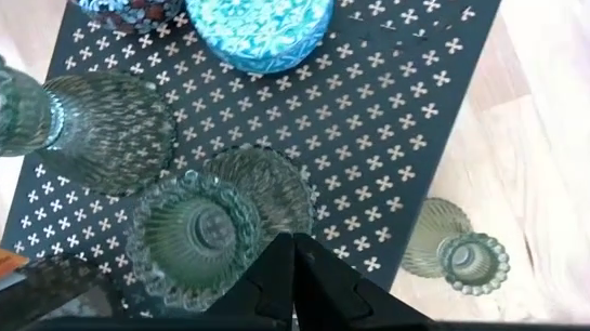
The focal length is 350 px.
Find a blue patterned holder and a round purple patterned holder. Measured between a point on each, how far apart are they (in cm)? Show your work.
Blue patterned holder: at (260, 26), depth ≈ 14.2 cm
Round purple patterned holder: at (130, 11), depth ≈ 15.4 cm
Difference across the image ≈ 5.9 cm
Depth difference = 15.4 − 14.2 = 1.2 cm
Total distance = √(difference across the image² + depth difference²) = √(5.9² + 1.2²) = 6.0 cm
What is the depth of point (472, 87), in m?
0.289
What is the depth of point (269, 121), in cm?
18.2
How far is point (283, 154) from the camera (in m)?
0.180
